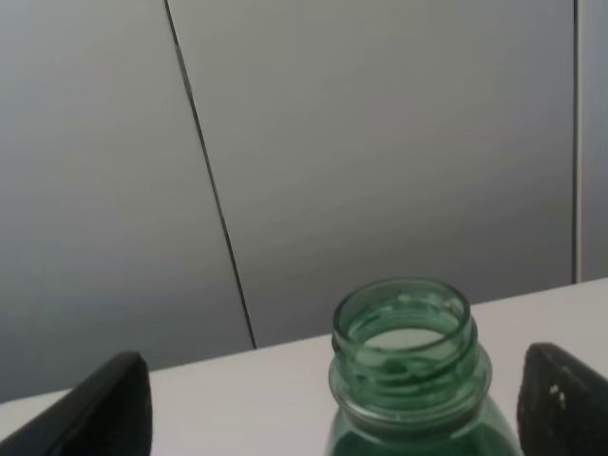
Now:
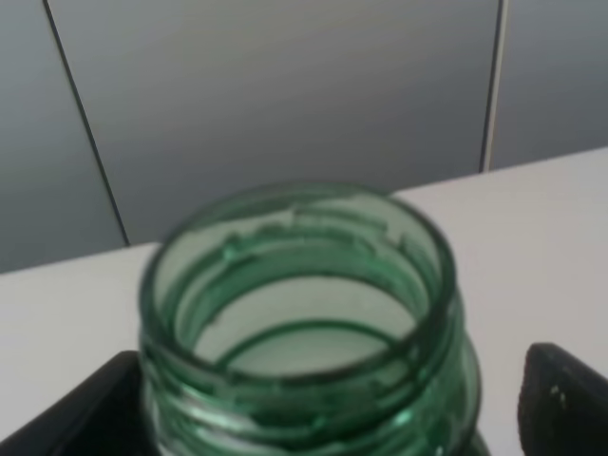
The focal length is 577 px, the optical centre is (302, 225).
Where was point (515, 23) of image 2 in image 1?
[593, 160]
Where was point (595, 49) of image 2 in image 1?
out of view
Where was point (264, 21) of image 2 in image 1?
[372, 169]
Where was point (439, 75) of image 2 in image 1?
[526, 206]
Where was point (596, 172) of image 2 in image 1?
out of view
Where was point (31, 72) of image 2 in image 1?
[194, 214]
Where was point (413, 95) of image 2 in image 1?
[504, 223]
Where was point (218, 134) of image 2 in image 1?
[334, 258]
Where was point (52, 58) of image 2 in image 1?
[210, 203]
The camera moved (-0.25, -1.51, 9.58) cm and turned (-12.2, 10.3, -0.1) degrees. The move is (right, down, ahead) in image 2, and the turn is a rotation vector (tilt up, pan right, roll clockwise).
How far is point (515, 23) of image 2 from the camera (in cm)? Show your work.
Match in image 1: (593, 160)
Lens distortion: small
Without the rotation = (593, 160) rotated by (12.2, -10.3, 0.1) degrees = (482, 40)
Disparity in x = 482 − 515 = -33 px
Pixels from centre = 482 − 302 = 180 px
Depth = (focal length × move right − pixels from centre × move ahead) / disparity = (577 × (-0.25) − 180 × 9.58) / (-33) = (-144.25 − 1724.4) / (-33) = -1868.65 / (-33) = 56.6 cm
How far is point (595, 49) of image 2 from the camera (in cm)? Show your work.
Match in image 1: out of view, so can't triangulate
Estimated depth ≈ 59.4 cm
